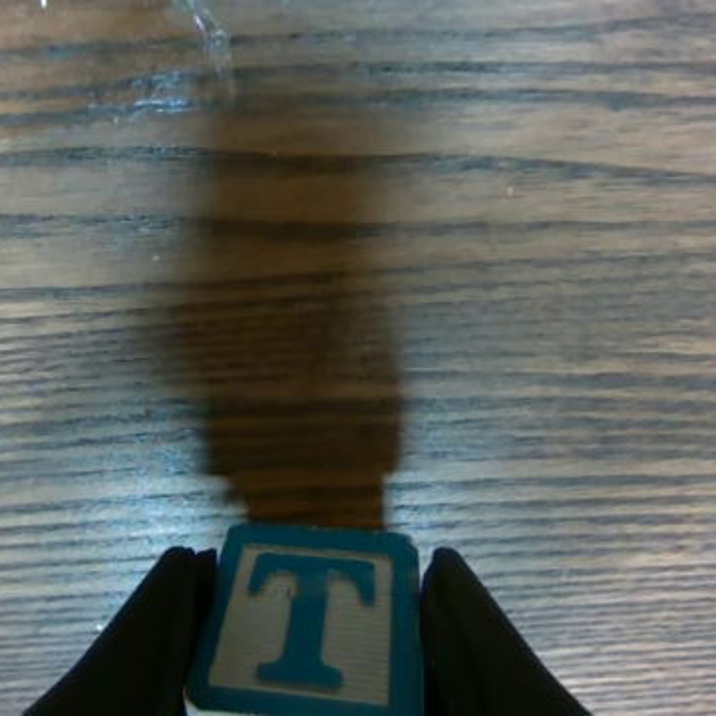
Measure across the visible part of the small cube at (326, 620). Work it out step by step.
Real span ≈ 2.6 cm
Endpoints: (209, 617), (416, 623)
Apparent span = sqrt((416 - 209)^2 + (623 - 617)^2) = 207 px
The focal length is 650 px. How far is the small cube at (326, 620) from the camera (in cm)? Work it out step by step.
Distance = focal length * real span / apparent span = 650 * 2.6 / 207 = 8.2 cm
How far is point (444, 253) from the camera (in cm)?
9.8
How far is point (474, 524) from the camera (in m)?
0.12
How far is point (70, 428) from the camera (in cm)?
10.6
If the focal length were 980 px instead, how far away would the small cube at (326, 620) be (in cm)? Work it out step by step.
Distance = focal length * real span / apparent span = 980 * 2.6 / 207 = 12.3 cm
